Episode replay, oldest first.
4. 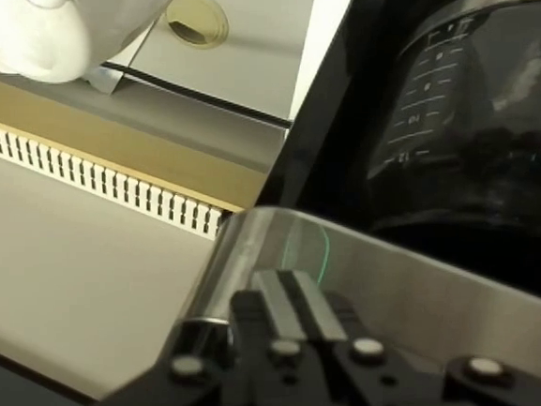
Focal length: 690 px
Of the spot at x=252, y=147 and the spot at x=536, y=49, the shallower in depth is the spot at x=536, y=49.
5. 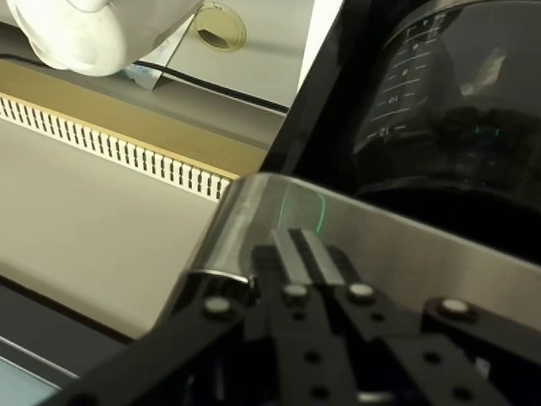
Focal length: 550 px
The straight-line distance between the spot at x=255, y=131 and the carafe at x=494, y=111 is 46.8 centimetres.
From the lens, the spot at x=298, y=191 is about 19.8 centimetres away.
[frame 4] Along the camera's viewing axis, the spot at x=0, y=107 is 70.4 centimetres out.
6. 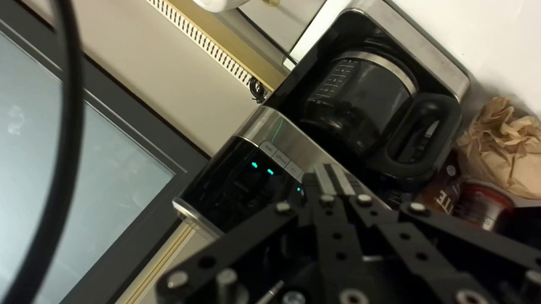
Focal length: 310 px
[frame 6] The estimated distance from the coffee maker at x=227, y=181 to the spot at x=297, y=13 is 53.2 centimetres.
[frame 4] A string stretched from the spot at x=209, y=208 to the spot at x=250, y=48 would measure 16.4 centimetres.
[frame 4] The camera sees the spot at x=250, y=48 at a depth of 68.8 centimetres.
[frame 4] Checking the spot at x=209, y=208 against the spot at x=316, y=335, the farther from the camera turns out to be the spot at x=209, y=208.
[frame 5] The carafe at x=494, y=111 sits 24.8 centimetres from the camera.
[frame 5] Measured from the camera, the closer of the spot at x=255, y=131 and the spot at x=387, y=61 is the spot at x=387, y=61.
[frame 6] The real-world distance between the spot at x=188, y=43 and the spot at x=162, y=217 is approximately 41.4 centimetres.
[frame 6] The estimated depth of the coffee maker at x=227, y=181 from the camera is 29.3 centimetres.
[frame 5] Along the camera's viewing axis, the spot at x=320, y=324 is 11.8 centimetres out.
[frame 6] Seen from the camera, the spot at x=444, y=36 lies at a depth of 37.1 centimetres.
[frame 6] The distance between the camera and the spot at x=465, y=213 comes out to 45.9 centimetres.
